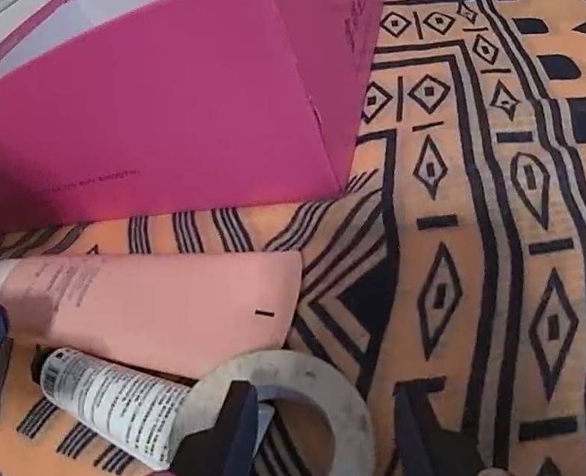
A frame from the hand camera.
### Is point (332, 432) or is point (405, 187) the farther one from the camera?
point (405, 187)

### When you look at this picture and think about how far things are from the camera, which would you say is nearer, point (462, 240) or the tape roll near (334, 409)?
the tape roll near (334, 409)

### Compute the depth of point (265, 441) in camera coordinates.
0.133 m

